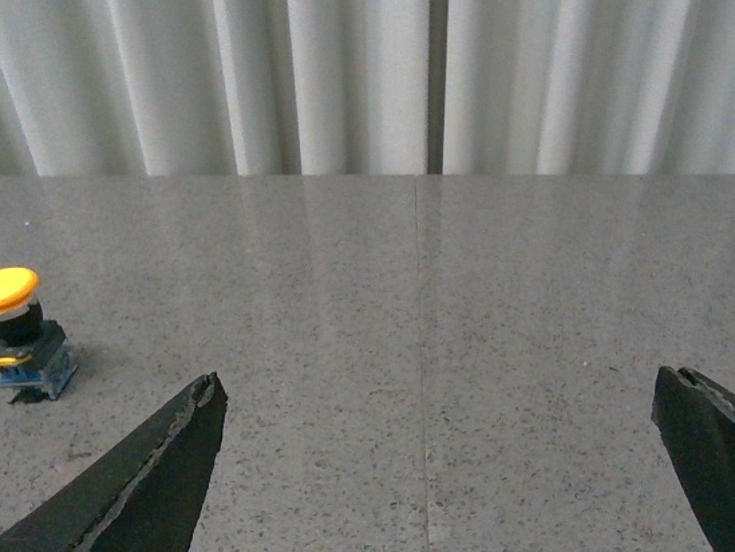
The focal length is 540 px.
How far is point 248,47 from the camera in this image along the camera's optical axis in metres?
0.598

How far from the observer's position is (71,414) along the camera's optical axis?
12.40 inches

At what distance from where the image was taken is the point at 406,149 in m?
0.651

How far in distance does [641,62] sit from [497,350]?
1.462 feet

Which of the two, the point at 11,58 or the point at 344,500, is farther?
the point at 11,58

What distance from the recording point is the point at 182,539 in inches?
3.34

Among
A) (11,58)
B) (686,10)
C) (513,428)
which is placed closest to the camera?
(513,428)

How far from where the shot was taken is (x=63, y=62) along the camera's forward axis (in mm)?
622

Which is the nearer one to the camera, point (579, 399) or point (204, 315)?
point (579, 399)

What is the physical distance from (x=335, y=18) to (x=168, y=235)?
0.987 feet

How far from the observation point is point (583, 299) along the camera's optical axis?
406mm

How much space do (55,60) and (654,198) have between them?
69.8 cm

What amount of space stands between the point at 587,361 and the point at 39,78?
0.658 m

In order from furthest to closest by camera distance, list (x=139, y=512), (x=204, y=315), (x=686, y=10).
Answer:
(x=686, y=10) → (x=204, y=315) → (x=139, y=512)

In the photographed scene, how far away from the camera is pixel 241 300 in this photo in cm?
41.5

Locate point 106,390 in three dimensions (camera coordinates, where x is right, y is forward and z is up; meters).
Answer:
(-0.161, 0.332, -0.071)

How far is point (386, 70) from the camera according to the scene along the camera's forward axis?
23.90 inches

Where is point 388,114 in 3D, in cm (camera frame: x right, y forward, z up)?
(2.6, 63.3, 19.3)

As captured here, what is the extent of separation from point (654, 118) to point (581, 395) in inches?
17.49

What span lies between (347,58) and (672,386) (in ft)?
1.957

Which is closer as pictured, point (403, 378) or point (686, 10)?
point (403, 378)

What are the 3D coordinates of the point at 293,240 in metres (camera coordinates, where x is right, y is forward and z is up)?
(-0.069, 0.504, 0.034)

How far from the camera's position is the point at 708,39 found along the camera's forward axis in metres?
0.581
